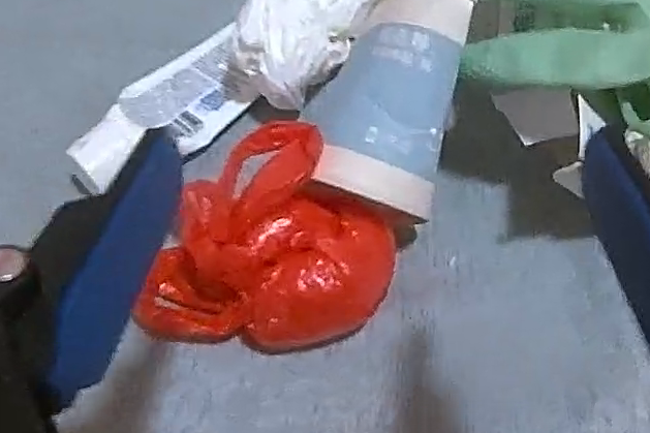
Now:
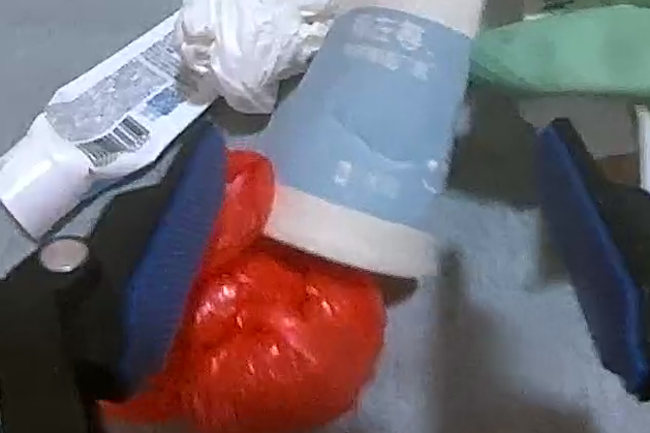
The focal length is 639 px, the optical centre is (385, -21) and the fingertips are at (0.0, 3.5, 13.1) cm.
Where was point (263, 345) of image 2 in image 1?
[311, 259]
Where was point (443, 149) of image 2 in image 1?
[441, 122]
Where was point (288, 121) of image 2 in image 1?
[332, 99]
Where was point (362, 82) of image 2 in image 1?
[386, 73]
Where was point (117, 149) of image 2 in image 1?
[177, 134]
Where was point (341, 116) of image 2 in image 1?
[371, 95]
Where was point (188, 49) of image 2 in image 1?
[242, 56]
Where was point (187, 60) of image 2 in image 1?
[238, 66]
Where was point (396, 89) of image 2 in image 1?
[410, 78]
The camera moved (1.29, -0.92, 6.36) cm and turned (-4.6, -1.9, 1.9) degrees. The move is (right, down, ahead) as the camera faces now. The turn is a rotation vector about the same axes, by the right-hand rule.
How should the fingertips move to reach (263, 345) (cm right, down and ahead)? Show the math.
Same point in image 1: (311, 259)
Lens distortion: too large to triangulate
Depth: about 12.0 cm
Right of the camera: about -2.6 cm
Down from the camera: about 7.9 cm
Offset = (right, down, depth) - fingertips = (-2.6, 7.9, 12.0) - (0.0, 3.5, 13.1) = (-2.6, 4.4, -1.1) cm
If I closed now, would that point be between the fingertips? no
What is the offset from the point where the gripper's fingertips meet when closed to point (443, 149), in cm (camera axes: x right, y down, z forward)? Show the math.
Same point in image 1: (441, 122)
Lens distortion: small
Corrected for the turn = (441, 122) rotated by (4.6, 1.9, -1.9) degrees = (465, 67)
Disparity in y = 67 - 149 = -82 px
Pixels from centre = 67 - (-21) = 88 px
Depth = (focal length * move down - pixels from centre * move ahead) / disparity = (639 * (-0.92) - 88 * 6.36) / (-82) = (-587.88 - 559.68) / (-82) = -1147.56 / (-82) = 14.0 cm
Right of the camera = (x - centre x) * depth / focal length = (443 - 385) * 14.0 / 639 = 1.3 cm
Down from the camera = (y - centre y) * depth / focal length = (149 - (-21)) * 14.0 / 639 = 3.7 cm
Offset = (right, down, depth) - fingertips = (1.3, 3.7, 14.0) - (0.0, 3.5, 13.1) = (1.3, 0.2, 0.9) cm
If I closed now, would that point be between the fingertips? maybe
